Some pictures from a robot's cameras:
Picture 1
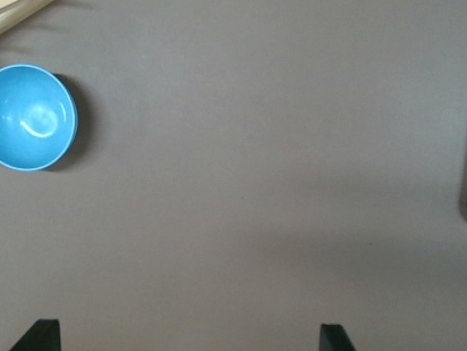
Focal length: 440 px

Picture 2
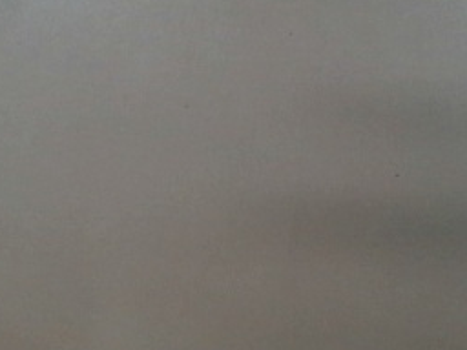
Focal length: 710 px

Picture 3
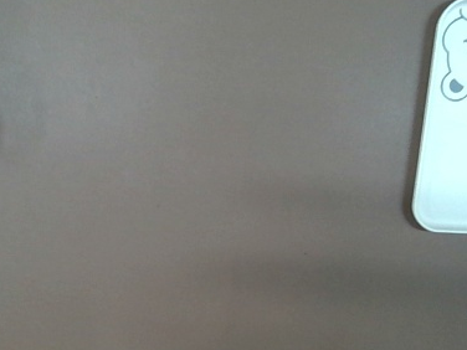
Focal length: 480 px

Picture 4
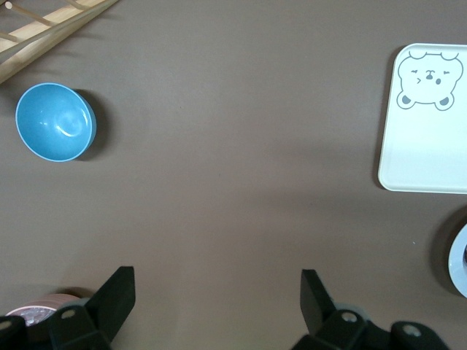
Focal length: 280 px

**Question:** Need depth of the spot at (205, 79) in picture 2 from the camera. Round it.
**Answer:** ~59cm

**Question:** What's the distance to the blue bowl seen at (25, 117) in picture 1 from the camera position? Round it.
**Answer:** ~59cm

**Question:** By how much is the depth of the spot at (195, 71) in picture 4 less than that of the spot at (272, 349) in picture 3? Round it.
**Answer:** 9cm

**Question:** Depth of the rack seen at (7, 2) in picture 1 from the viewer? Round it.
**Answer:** ~54cm

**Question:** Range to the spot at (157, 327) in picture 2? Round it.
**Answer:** ~64cm

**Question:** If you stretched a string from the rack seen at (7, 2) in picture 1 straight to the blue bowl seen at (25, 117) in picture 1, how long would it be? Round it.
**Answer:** ~15cm

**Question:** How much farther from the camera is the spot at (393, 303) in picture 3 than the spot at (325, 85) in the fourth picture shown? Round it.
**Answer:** 10cm

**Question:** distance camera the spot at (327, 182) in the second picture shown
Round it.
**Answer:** ~62cm

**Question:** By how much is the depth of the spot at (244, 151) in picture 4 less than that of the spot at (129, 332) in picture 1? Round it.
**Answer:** 9cm

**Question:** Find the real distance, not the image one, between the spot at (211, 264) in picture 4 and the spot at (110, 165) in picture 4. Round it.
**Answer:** ~29cm

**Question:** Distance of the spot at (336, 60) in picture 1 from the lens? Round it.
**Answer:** ~59cm

